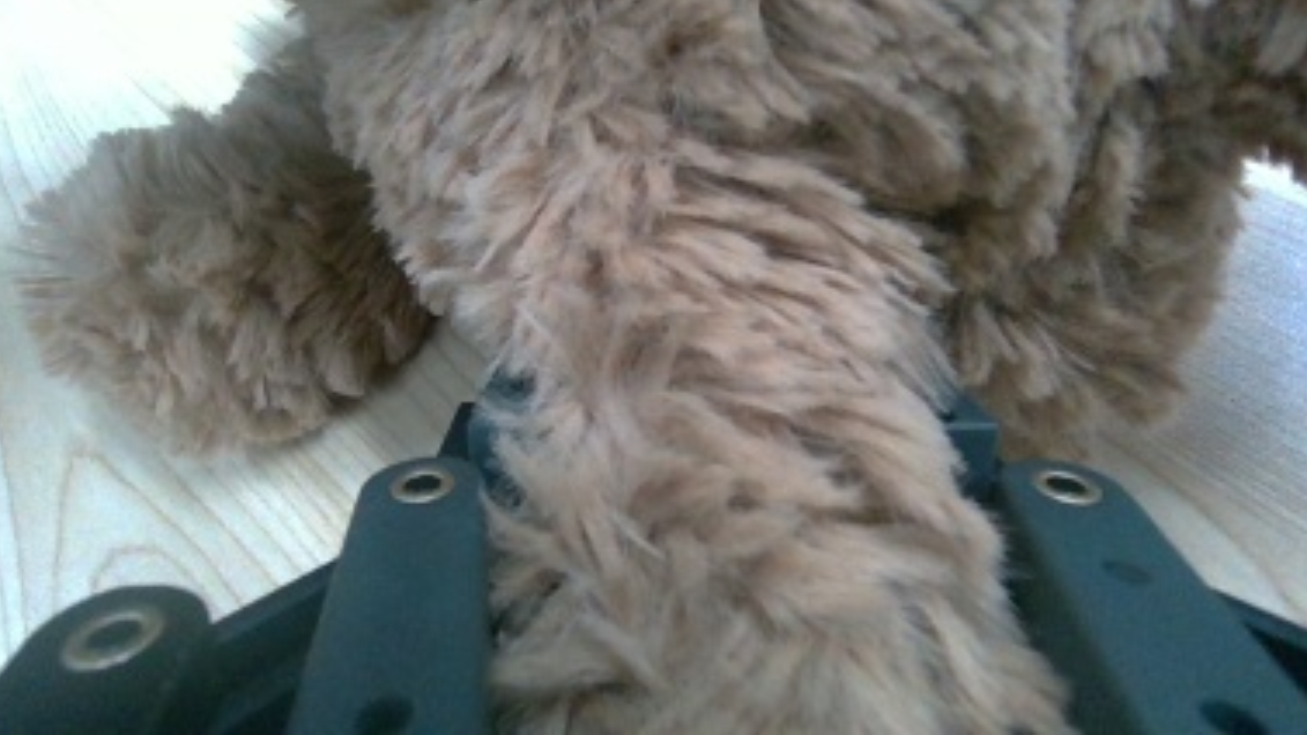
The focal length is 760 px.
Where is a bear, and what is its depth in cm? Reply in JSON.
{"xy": [698, 251], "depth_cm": 7.1}
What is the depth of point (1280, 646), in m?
0.065
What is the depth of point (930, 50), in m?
0.070
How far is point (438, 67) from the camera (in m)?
0.083
